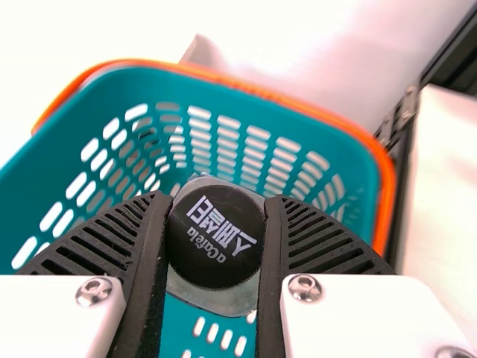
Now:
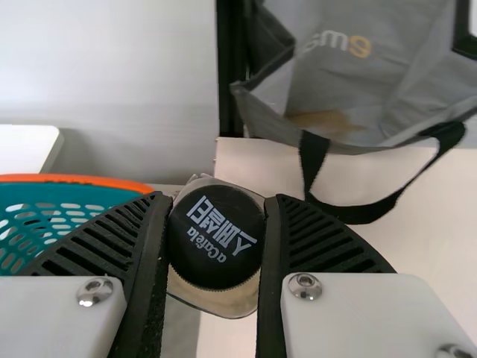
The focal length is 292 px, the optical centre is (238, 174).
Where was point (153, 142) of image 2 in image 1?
[285, 74]
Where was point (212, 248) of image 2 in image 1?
moved
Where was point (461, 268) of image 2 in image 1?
out of view
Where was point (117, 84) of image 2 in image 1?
out of view
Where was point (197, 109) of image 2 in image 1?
[361, 45]
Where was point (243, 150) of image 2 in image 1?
[457, 110]
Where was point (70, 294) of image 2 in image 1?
on the gripper
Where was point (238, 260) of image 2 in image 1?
moved
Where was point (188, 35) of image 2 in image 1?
out of view
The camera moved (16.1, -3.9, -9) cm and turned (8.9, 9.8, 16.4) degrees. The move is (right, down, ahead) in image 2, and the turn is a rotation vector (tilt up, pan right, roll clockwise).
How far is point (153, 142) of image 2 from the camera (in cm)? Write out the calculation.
Same point in image 1: (285, 74)
Lens distortion: small
With the camera's turn undone = (285, 74) rotated by (-8.9, -9.8, -16.4) degrees = (212, 121)
Shift in x = 212 - 153 = 59 px
Pixels from centre = 212 - 238 = -26 px
Depth = (focal length * move right - pixels from centre * move ahead) / shift = (292 * 16.1 - (-26) * (-9)) / 59 = (4701.2 - 234) / 59 = 4467.2 / 59 = 75.7 cm
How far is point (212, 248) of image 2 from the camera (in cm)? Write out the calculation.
Same point in image 1: it moved, so can't triangulate
Depth by eye ≈ 10.4 cm
